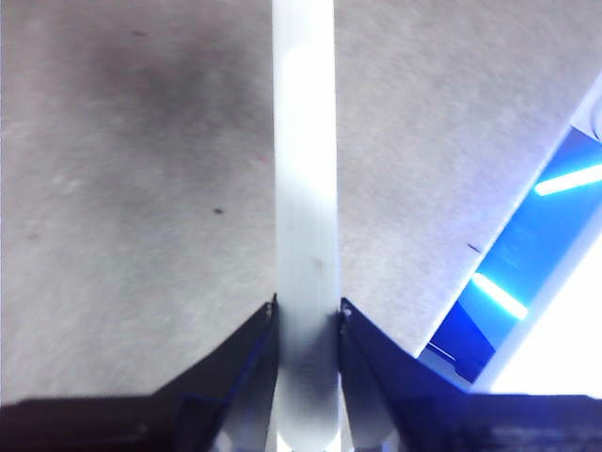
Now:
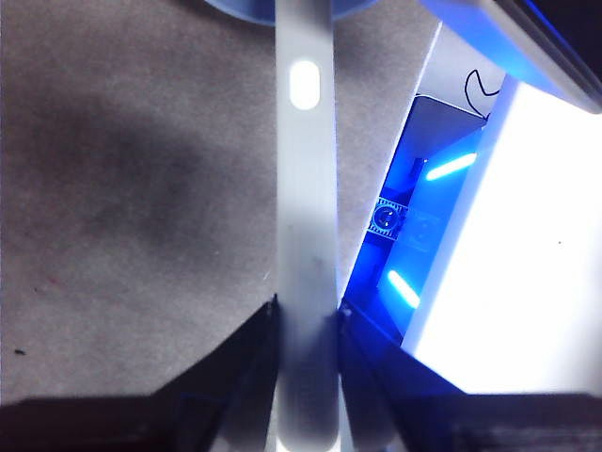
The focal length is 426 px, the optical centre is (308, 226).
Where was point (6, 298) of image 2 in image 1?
[217, 164]
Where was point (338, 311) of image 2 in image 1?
on the gripper
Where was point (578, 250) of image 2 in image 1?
out of view
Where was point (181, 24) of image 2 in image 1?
out of view
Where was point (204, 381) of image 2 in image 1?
on the gripper
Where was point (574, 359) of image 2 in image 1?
out of view
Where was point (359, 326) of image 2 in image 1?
on the gripper
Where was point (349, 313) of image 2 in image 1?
on the gripper
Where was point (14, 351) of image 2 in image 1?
[212, 209]
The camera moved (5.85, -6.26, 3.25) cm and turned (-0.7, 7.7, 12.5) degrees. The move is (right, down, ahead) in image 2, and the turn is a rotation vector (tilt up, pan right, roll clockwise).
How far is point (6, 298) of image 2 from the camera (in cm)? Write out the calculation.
Same point in image 1: (217, 164)
Lens distortion: small
Corrected for the turn = (217, 164) rotated by (0.7, -7.7, -12.5) degrees = (143, 185)
Parallax in x = 143 - 6 = 137 px
Pixels from centre = 143 - 308 = -165 px
Depth = (focal length * move right - pixels from centre * move ahead) / parallax = (426 * 5.85 - (-165) * 3.25) / 137 = (2492.1 - (-536.25)) / 137 = 3028.35 / 137 = 22.1 cm
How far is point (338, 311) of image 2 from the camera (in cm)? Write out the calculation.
Same point in image 1: it moves with the camera, so can't triangulate
Estimated depth ≈ 12.0 cm
